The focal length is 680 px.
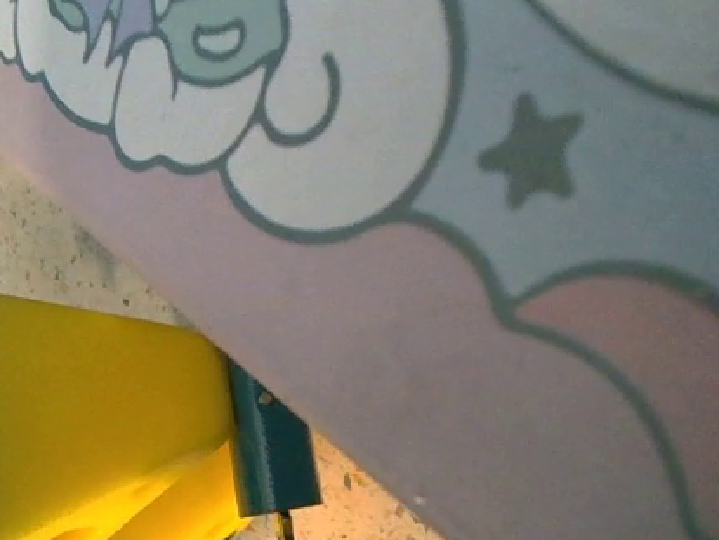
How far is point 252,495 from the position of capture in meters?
0.091

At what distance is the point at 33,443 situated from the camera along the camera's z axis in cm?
6.8

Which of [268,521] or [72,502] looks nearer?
[72,502]

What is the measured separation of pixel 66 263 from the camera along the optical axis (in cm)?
20.6

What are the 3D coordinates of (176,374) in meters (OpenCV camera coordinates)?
(-0.024, 0.013, 0.085)

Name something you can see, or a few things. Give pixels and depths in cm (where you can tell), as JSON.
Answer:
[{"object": "padlock", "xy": [271, 459], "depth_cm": 9.1}, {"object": "thin dark key", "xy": [290, 535]}]

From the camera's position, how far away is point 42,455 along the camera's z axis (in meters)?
0.068

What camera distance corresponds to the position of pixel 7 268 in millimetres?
231

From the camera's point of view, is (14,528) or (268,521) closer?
(14,528)

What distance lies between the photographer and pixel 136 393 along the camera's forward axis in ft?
0.262

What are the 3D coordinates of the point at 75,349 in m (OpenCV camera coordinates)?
(-0.034, 0.009, 0.077)

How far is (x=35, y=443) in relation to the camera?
0.068 metres

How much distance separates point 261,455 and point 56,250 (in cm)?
15.0

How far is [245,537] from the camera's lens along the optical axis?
15.1 centimetres
